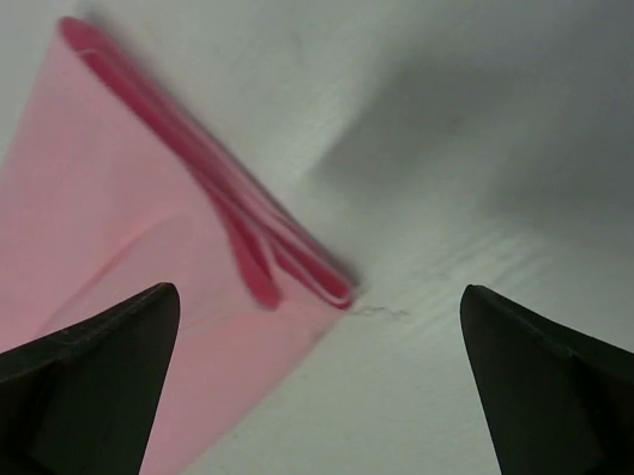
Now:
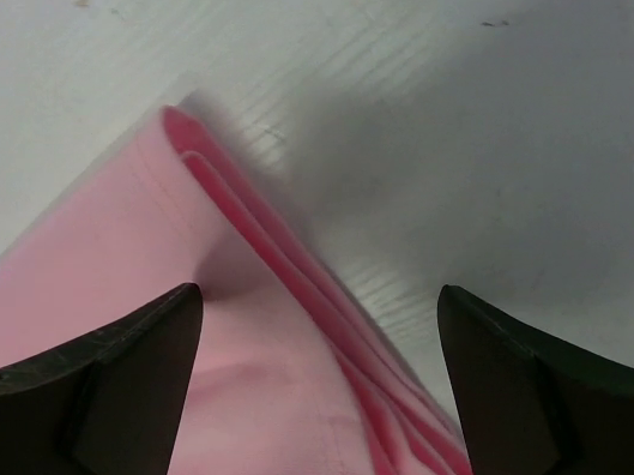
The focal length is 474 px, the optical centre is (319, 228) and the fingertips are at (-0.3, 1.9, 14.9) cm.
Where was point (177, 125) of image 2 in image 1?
[76, 31]
